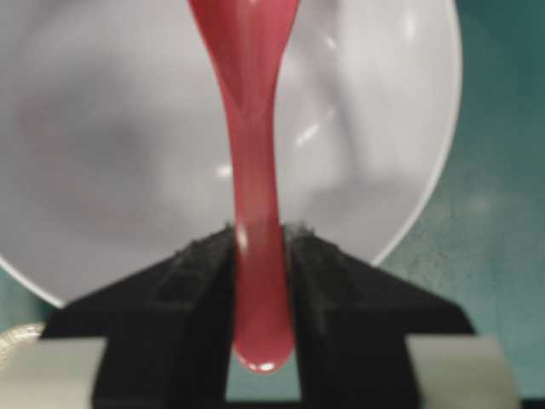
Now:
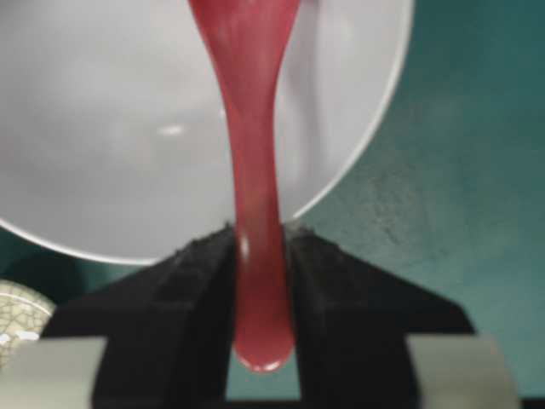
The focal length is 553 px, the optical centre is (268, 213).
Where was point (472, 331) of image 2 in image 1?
on the gripper
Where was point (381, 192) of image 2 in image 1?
[414, 277]
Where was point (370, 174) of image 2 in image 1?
[404, 259]
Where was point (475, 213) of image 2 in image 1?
[507, 305]
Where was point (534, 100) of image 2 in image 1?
out of view
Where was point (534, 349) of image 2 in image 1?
out of view
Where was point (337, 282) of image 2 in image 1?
on the gripper
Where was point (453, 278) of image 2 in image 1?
hidden
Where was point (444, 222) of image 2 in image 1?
[474, 310]
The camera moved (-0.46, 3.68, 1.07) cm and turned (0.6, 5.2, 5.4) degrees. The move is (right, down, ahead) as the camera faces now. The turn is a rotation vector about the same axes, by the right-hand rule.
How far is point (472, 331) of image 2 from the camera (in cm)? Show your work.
Match in image 1: it moves with the camera, so can't triangulate
Depth by eye ≈ 8.0 cm
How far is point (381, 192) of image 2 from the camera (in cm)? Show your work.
Match in image 1: (414, 277)
Lens distortion: small
With the camera's turn undone = (414, 277) rotated by (-0.6, -5.2, -5.4) degrees = (367, 270)
Parallax in y = 270 - 192 = 78 px
Pixels from centre = 270 - 213 = 57 px
Depth = (focal length * move down - pixels from centre * move ahead) / parallax = (553 * 3.68 - 57 * 1.07) / 78 = (2035.04 - 60.99) / 78 = 1974.05 / 78 = 25.3 cm
